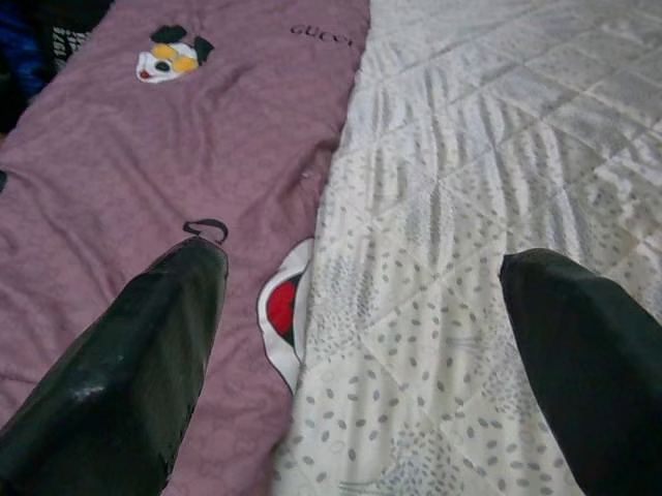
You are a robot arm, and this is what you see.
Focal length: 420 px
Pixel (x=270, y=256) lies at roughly 37.9 centimeters from the camera.
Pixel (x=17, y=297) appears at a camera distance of 36.0 centimeters.
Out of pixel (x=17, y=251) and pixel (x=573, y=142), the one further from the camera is pixel (x=573, y=142).
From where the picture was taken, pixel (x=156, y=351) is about 6.3 centimeters away.
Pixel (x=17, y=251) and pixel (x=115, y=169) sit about 12.4 centimeters from each other.
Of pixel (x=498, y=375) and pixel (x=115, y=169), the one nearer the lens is pixel (x=498, y=375).
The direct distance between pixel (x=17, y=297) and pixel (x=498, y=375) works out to 41.3 centimeters.
